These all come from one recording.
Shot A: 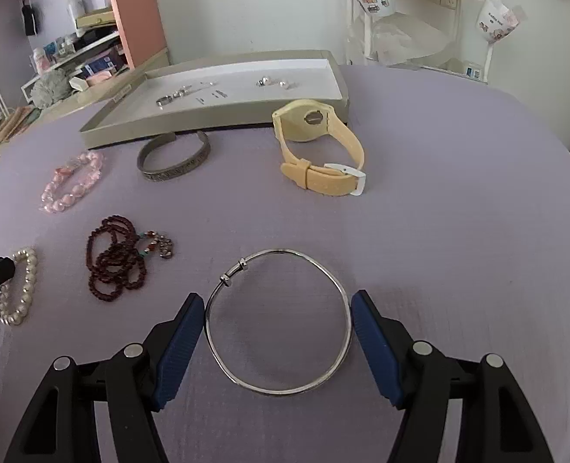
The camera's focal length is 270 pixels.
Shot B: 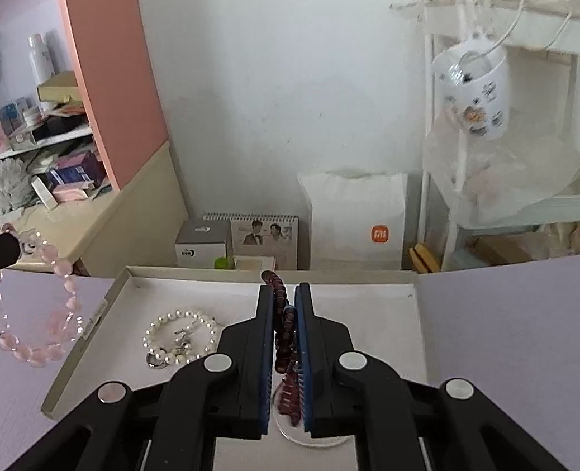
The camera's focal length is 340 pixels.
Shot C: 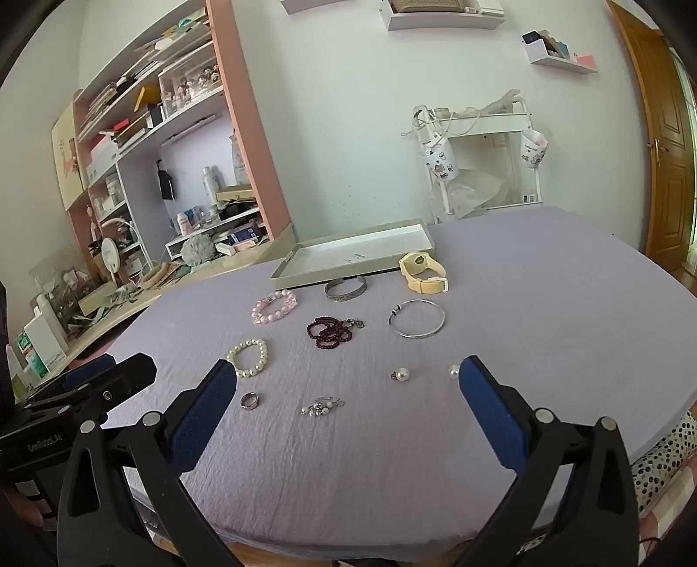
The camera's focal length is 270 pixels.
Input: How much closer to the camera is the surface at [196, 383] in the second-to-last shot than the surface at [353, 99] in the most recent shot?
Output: 79.1cm
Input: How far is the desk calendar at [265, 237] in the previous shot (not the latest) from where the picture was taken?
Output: 89.2cm
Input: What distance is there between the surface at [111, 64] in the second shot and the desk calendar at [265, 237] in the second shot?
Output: 55.8cm
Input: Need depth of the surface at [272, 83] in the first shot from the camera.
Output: 29.6cm
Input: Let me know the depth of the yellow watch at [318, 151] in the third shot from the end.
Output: 20.4cm
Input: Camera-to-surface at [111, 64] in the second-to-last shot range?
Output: 50.8cm
